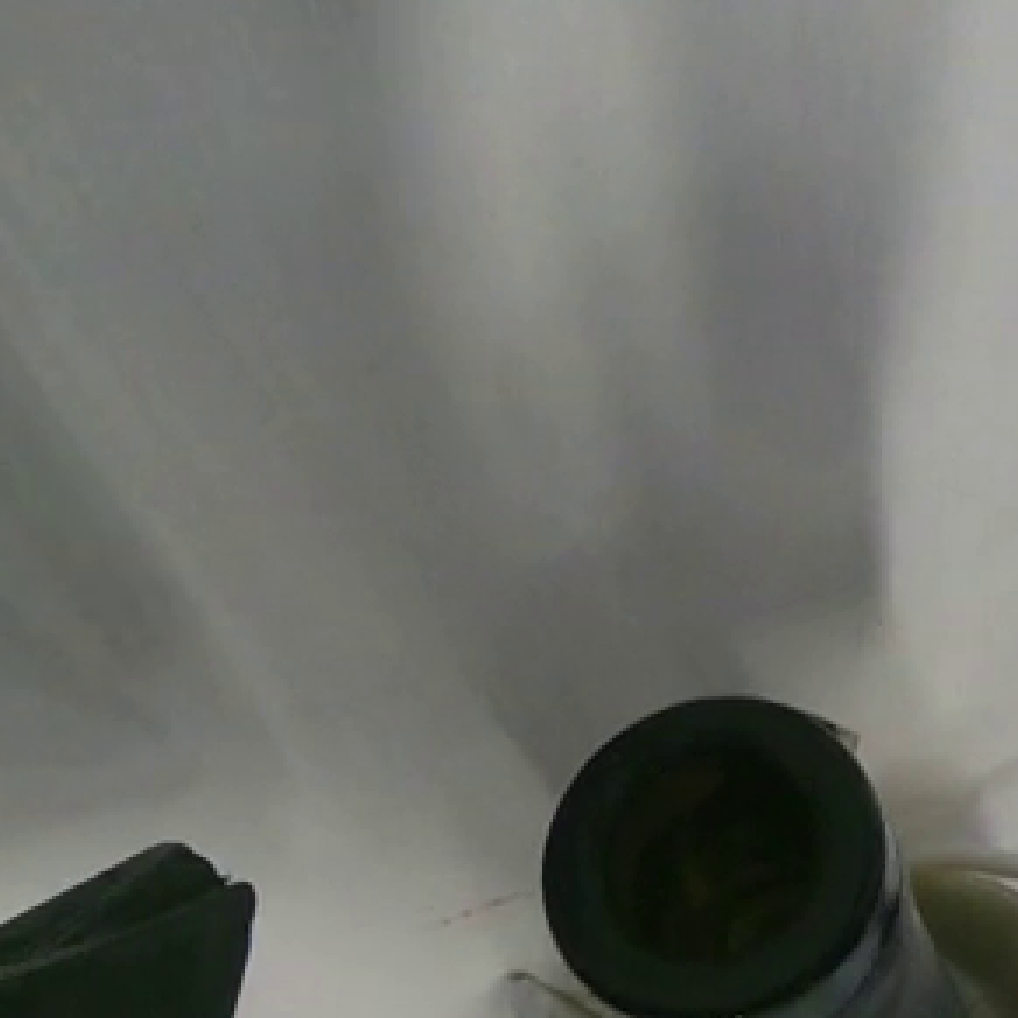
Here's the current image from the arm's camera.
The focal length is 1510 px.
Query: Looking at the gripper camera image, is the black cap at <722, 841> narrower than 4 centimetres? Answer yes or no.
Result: yes
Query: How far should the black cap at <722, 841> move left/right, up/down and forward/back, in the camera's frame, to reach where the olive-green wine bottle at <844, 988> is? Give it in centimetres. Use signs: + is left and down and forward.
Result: -1, 1, -1
